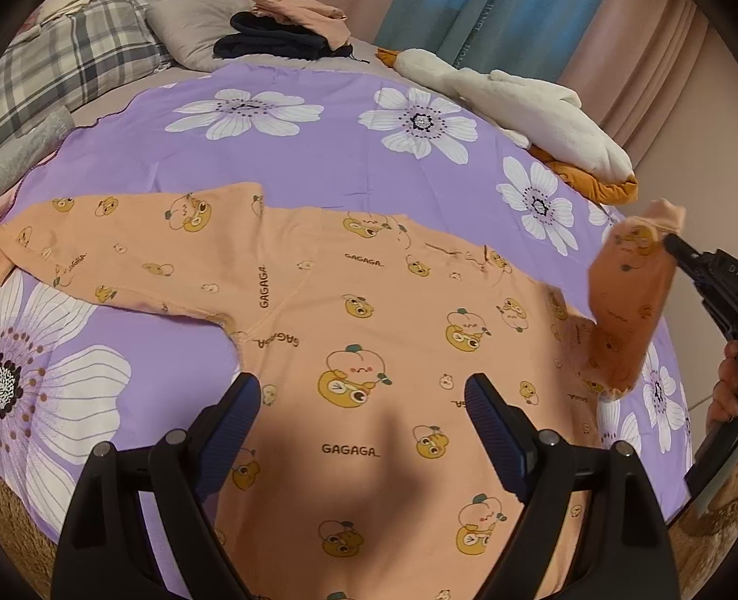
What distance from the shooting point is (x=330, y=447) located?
148 millimetres

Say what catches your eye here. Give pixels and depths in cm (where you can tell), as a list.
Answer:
- purple flowered sheet (317, 144): 35.8 cm
- plaid blanket (63, 52)
- grey pillow (192, 24)
- raised sleeve (627, 297)

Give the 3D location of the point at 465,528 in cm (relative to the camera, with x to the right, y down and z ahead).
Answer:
(6.1, 14.4, 13.7)

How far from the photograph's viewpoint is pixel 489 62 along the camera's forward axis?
873 millimetres

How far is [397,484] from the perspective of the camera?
0.479 ft

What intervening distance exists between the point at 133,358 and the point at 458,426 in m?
0.216

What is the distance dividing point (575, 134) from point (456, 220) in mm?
484

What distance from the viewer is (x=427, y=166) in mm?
416

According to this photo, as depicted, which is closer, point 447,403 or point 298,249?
point 447,403

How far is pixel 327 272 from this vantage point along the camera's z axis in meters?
0.225

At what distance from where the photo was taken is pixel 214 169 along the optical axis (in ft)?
0.852

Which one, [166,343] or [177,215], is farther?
[177,215]

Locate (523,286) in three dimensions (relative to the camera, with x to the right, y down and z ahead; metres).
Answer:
(0.180, -0.016, 0.309)

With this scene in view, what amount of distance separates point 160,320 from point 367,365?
141 millimetres

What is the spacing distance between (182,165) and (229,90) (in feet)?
0.975

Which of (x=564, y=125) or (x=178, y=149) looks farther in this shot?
(x=564, y=125)

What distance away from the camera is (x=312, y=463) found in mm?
140

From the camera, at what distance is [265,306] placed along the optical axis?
181 millimetres
